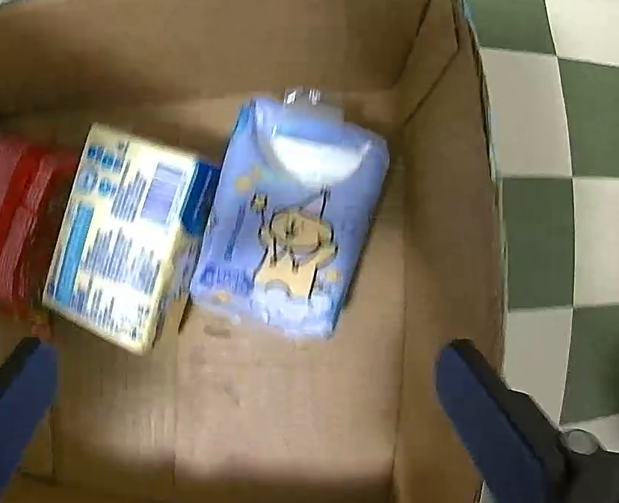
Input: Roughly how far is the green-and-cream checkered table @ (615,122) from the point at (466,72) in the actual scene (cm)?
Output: 17.8 centimeters
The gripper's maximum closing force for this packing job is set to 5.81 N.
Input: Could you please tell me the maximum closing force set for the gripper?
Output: The maximum closing force is set to 5.81 N.
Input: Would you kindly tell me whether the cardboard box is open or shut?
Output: Open at the top
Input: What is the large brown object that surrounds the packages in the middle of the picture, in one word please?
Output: Box
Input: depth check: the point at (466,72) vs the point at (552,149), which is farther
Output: The point at (552,149)
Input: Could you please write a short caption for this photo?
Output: Packaged items in a cardboard container
